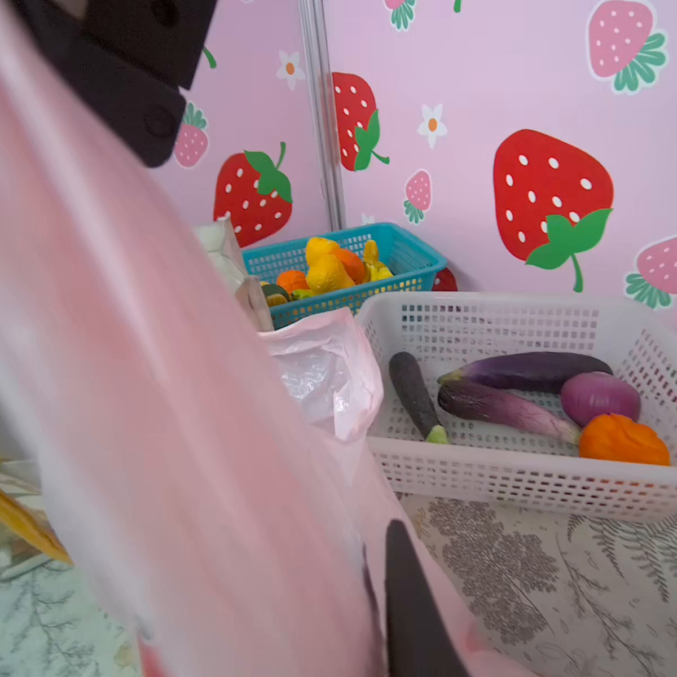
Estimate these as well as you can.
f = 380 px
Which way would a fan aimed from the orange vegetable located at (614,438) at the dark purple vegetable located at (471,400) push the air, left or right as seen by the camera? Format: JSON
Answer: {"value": "left"}
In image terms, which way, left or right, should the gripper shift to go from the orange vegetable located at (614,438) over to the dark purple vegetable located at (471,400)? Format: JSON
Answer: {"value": "left"}
